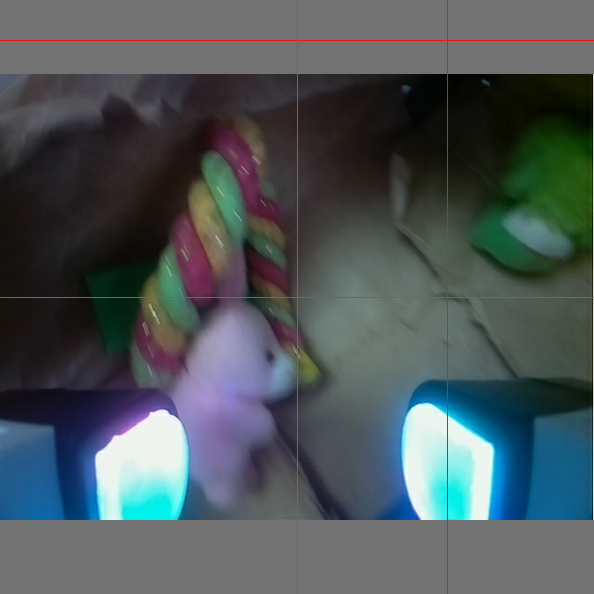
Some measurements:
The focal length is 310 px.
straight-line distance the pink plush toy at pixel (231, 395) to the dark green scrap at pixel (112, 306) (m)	0.054
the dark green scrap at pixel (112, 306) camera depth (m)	0.109
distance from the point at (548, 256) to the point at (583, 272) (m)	0.037
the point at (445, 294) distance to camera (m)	0.137
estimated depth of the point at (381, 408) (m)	0.133
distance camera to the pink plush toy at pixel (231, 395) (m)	0.104
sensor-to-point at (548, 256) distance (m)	0.109
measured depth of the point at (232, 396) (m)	0.104
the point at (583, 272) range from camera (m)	0.124
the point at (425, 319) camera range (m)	0.137
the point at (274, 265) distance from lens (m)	0.133
